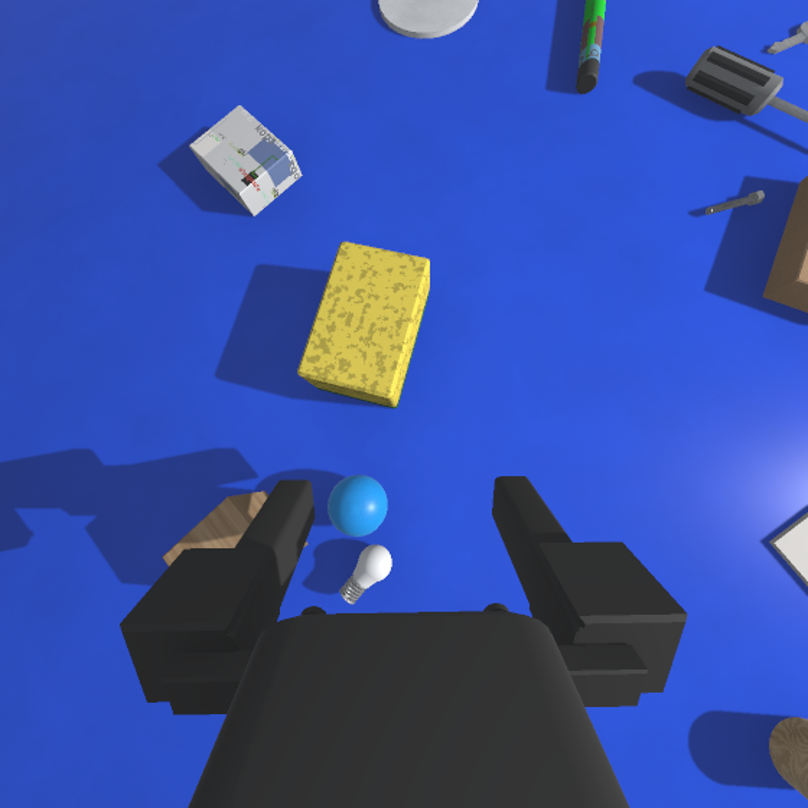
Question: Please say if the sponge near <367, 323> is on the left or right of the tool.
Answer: left

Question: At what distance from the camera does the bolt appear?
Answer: 9.1 inches

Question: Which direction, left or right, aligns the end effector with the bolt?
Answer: right

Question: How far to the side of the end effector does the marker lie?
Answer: right by 5.7 inches

